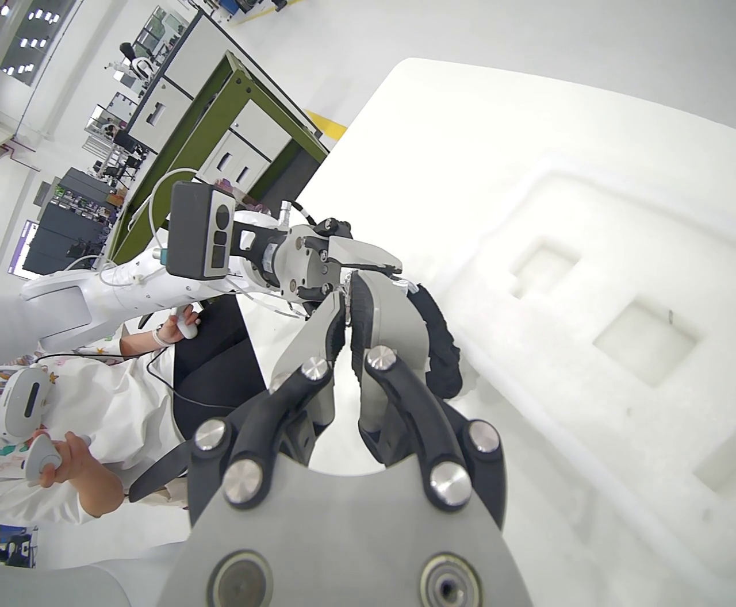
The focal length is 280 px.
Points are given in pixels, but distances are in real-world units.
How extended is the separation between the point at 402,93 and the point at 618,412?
552 millimetres

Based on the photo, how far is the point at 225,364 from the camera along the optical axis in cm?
65.9

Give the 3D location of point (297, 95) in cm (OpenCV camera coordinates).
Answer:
(-50.2, -168.6, 227.4)

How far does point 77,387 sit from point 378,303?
2.727ft

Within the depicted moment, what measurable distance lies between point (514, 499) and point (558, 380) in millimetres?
115

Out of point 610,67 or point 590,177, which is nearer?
point 590,177

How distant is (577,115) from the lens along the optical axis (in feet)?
0.941

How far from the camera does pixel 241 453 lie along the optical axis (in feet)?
0.203

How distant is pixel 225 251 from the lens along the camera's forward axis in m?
0.216

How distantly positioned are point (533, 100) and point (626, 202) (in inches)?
7.41

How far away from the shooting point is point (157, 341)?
0.740 metres

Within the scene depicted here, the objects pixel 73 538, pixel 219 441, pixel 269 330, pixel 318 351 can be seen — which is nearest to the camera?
pixel 219 441

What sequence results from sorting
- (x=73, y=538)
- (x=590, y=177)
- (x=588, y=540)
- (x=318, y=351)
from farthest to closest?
(x=73, y=538), (x=590, y=177), (x=588, y=540), (x=318, y=351)

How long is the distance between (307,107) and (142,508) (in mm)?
3108

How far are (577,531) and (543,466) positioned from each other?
5.2 cm

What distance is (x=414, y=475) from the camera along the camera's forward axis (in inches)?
2.35

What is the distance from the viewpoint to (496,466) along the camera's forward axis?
0.062 m

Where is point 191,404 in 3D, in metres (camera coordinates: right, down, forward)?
(-0.393, 0.266, 0.641)

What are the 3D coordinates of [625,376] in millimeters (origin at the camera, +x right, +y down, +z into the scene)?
(202, 63, 190)

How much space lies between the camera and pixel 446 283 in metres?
0.302

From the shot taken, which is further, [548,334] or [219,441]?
[548,334]

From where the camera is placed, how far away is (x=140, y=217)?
2.332ft

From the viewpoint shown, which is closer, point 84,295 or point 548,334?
point 548,334
